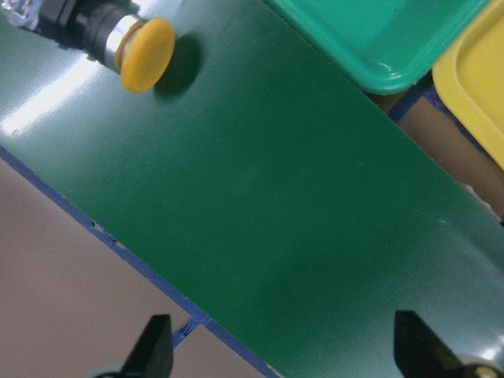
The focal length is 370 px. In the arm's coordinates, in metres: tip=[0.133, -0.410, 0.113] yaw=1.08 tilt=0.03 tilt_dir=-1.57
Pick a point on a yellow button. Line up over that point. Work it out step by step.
Yellow button: at (150, 50)
Spot straight below the gripper: (276, 278)
Error right in the picture: about -0.056 m
Error up in the picture: about 0.120 m
Picture right, in the arm's axes = (cos(yaw), sin(yaw)) = (cos(1.08), sin(1.08)) = (0.471, 0.882)
Picture up, in the arm's axes = (-sin(yaw), cos(yaw)) = (-0.882, 0.471)
Move = error right * picture right + error up * picture up = -0.056 * (0.471, 0.882) + 0.120 * (-0.882, 0.471) = (-0.132, 0.007) m
New position = tip + move = (0.133, -0.410) + (-0.132, 0.007) = (0.001, -0.403) m
Length of the move = sqrt((-0.132)^2 + 0.007^2) = 0.132 m
Lined up to begin with (within 0.02 m)? 0.132 >= 0.02, so no
